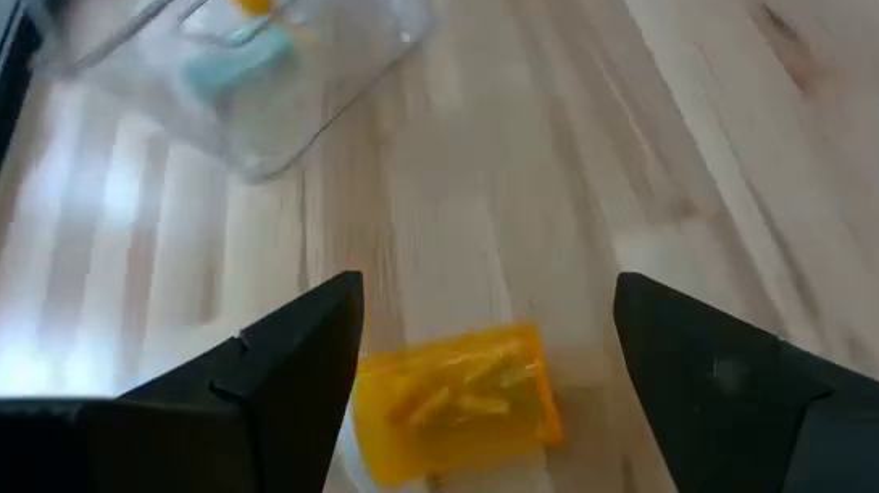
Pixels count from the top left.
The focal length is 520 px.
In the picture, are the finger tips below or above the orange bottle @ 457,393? above
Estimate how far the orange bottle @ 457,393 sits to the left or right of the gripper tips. left 0.8 centimetres
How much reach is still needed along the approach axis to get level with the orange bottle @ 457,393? 5.0 centimetres
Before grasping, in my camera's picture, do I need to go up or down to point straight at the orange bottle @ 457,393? down
